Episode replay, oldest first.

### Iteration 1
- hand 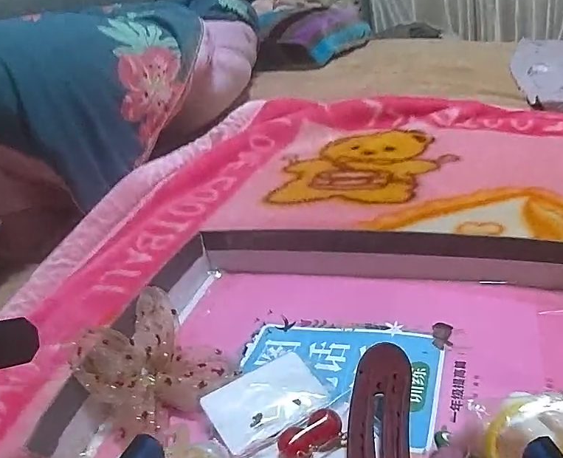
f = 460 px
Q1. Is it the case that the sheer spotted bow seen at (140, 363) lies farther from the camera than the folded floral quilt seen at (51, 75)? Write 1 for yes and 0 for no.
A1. 0

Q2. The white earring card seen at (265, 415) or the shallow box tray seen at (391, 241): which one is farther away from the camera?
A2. I'd go with the shallow box tray.

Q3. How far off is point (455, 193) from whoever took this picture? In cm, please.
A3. 42.2 cm.


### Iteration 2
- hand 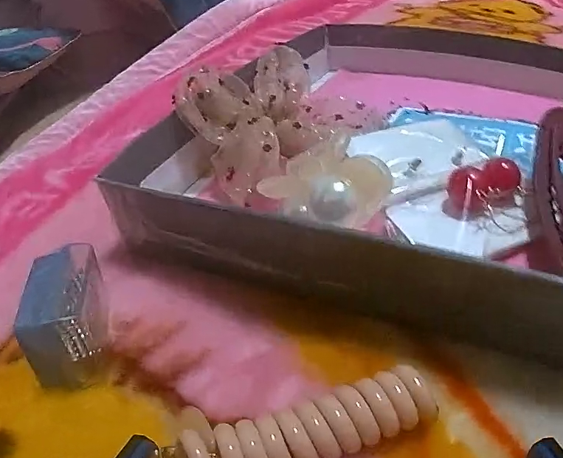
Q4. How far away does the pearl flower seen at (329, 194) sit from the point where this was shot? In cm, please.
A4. Roughly 14.6 cm.

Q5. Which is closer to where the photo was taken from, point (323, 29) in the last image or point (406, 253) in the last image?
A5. Point (406, 253) in the last image is nearer the lens.

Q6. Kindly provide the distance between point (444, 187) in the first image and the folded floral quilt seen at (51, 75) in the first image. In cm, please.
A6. I get 46.3 cm.

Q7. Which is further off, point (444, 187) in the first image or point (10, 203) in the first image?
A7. Point (10, 203) in the first image, it's more distant.

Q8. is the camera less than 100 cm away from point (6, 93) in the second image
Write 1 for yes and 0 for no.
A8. 1

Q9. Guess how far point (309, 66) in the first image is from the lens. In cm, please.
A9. Roughly 122.8 cm from the viewpoint.

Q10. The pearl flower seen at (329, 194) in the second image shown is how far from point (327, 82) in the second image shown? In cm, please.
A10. I'd say 19.9 cm.

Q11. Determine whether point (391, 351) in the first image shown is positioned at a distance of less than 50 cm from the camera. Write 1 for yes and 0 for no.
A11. 1

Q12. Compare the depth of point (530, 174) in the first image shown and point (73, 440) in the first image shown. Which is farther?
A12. My answer is point (530, 174) in the first image shown.

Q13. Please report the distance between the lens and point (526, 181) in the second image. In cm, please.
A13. The camera is 16.7 cm from point (526, 181) in the second image.

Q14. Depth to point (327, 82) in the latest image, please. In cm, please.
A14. Close to 31.9 cm.

